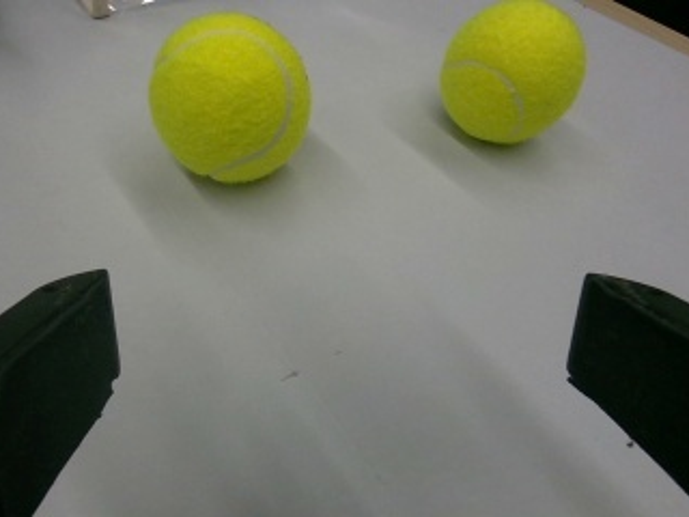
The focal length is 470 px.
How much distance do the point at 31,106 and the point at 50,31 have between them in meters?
0.074

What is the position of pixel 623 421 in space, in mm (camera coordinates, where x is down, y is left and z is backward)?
(27, -47, -83)

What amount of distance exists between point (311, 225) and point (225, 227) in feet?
0.120

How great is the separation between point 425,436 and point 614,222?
150mm

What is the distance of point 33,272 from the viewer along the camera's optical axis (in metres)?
0.165

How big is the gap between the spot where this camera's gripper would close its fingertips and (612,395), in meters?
0.058

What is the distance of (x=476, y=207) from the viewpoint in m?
0.225

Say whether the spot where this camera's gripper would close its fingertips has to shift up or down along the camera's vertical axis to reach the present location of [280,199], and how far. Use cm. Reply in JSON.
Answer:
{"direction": "up", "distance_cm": 3.3}

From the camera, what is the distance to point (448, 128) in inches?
10.26

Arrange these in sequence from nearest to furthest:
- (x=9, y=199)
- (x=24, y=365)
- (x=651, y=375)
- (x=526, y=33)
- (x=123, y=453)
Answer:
(x=24, y=365) → (x=651, y=375) → (x=123, y=453) → (x=9, y=199) → (x=526, y=33)

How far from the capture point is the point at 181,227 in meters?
0.189

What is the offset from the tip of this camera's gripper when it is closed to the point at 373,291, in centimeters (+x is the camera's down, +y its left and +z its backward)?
(0.7, -1.2, -7.4)

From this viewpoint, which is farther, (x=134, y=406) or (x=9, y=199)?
(x=9, y=199)

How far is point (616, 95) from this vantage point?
30.9cm

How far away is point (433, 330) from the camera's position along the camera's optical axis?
0.180m

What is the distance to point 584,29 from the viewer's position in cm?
36.3

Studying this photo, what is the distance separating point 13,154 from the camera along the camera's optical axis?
0.198 m

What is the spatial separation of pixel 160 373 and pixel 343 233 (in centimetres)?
9.3

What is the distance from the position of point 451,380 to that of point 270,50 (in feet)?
0.444

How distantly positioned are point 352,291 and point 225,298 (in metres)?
0.049

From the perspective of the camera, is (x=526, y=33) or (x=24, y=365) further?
(x=526, y=33)

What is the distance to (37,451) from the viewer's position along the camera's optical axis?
0.060 m

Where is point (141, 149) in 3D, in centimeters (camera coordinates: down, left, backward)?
(-5.1, 9.6, -21.3)

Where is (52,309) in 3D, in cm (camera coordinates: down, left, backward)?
(0.8, 4.4, -6.7)

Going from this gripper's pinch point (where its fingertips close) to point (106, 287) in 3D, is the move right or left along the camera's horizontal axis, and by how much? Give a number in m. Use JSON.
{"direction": "left", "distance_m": 0.041}

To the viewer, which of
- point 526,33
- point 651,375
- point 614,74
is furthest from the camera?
point 614,74

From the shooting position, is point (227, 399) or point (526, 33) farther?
point (526, 33)
